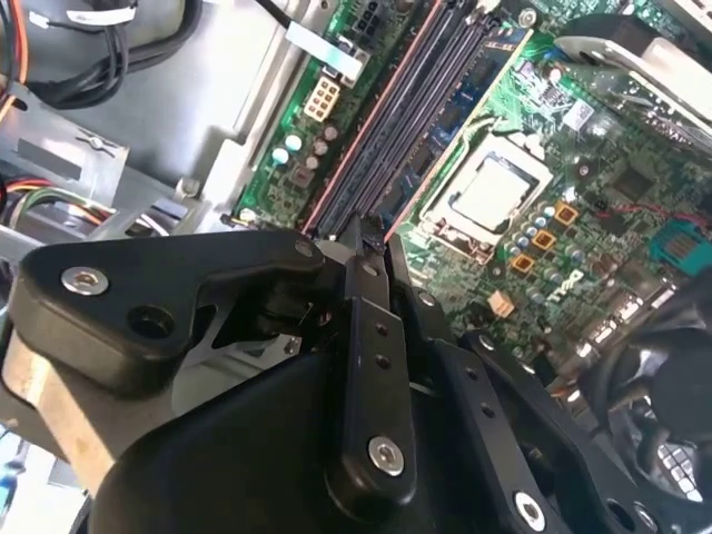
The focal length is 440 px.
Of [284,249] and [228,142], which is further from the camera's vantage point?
[228,142]

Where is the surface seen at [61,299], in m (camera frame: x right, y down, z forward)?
(-0.043, 0.005, 0.064)

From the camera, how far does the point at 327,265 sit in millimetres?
123

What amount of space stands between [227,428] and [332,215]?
0.621 feet

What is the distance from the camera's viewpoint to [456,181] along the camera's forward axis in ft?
0.79

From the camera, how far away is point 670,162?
0.24 meters

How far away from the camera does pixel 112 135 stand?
0.806 ft

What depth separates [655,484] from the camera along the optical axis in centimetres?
19.3

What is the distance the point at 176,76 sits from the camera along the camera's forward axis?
0.23m

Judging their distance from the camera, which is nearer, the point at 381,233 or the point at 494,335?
the point at 381,233

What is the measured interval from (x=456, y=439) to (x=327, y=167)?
18.1 cm

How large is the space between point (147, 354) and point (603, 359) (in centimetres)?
25.2

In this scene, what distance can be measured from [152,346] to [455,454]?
0.172 ft

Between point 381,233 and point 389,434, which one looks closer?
point 389,434

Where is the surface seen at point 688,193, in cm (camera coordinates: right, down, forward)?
(19.2, -4.2, 25.1)

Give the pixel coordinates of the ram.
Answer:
(406, 146)

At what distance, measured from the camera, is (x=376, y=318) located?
0.318ft

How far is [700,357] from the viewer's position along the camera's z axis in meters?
0.20
